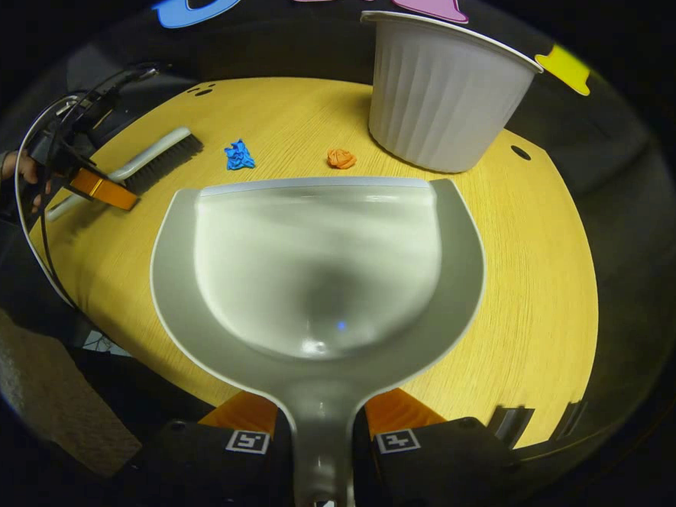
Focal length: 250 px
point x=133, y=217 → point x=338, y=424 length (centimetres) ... 34.6
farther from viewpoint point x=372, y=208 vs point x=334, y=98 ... point x=334, y=98
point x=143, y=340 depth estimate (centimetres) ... 17.0
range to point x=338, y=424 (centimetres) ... 7.8
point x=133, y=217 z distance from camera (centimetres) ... 23.8
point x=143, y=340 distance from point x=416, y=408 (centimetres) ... 24.5
